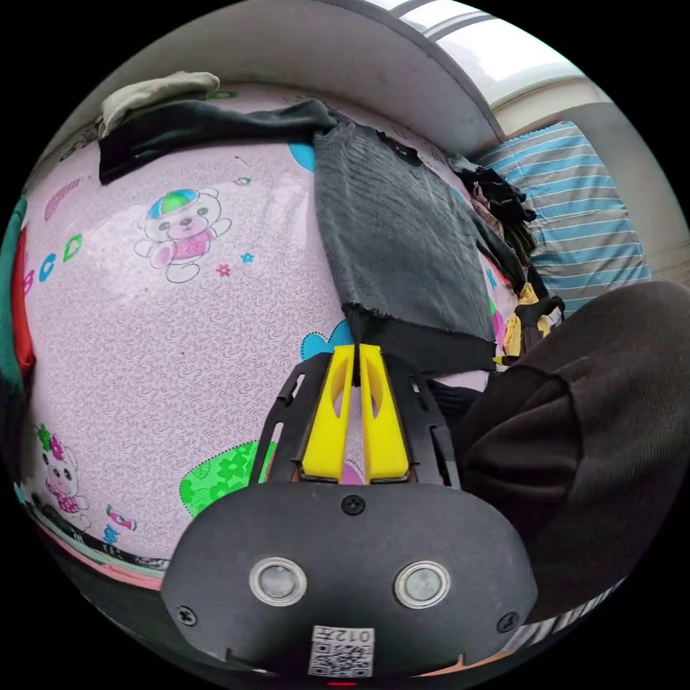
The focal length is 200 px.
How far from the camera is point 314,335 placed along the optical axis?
0.26 meters

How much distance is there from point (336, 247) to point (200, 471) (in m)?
0.35

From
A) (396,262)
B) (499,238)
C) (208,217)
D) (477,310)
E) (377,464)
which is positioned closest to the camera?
(377,464)

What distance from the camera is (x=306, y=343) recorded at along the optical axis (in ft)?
0.83

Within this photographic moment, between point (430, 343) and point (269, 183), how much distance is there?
407mm

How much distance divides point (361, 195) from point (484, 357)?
1.645ft

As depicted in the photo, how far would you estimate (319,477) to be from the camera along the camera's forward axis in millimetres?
60

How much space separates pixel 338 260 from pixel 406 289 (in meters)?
0.14

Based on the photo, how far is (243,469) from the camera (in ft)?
0.61

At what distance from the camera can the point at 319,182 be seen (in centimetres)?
31.3

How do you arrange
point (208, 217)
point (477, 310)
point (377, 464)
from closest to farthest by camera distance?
point (377, 464), point (208, 217), point (477, 310)

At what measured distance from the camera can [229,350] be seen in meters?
0.21

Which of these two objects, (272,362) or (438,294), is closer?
(272,362)

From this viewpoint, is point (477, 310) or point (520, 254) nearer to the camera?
point (477, 310)

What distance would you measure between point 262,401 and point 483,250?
92.3cm

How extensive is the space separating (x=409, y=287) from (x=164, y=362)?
397 millimetres

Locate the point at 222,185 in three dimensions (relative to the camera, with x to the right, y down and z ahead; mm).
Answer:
(-193, -254, 230)

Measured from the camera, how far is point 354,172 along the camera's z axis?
14.34 inches

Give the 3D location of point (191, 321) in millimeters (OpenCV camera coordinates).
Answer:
(-176, -28, 195)

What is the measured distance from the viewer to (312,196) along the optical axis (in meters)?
0.30

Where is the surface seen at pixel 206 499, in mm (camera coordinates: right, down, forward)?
(-157, 171, 157)

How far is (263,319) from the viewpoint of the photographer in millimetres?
234

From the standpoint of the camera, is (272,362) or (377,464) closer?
(377,464)
